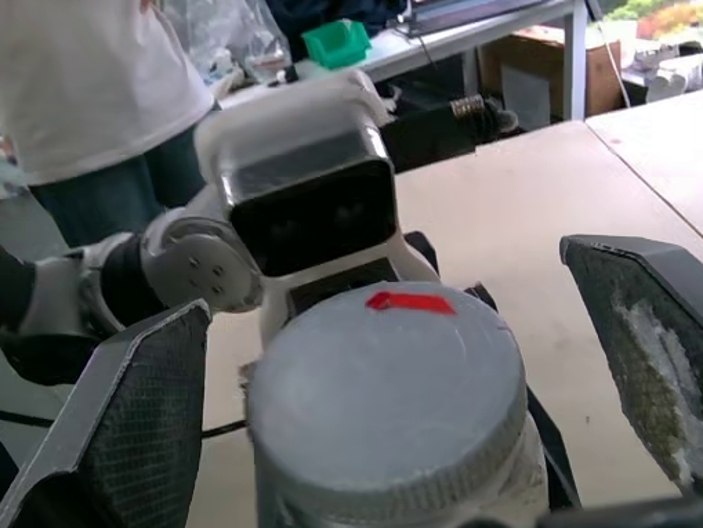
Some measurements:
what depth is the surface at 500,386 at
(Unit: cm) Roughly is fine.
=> 9 centimetres
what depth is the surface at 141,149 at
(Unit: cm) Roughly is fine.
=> 101 centimetres
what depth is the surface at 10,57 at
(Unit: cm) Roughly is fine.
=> 88 centimetres
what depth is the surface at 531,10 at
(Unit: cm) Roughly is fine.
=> 121 centimetres
